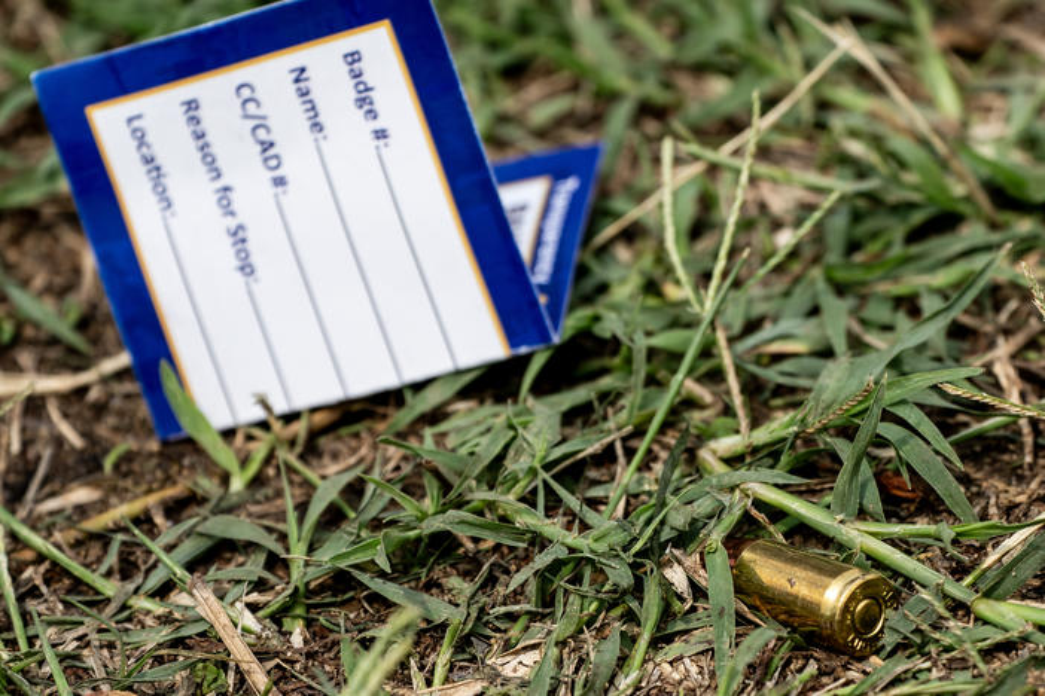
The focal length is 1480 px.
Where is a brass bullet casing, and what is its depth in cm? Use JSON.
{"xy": [815, 595], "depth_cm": 17.5}
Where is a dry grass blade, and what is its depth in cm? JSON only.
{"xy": [725, 149], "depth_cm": 23.9}
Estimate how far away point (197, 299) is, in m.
0.214
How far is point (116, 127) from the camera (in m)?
0.208
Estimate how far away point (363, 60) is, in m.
0.200
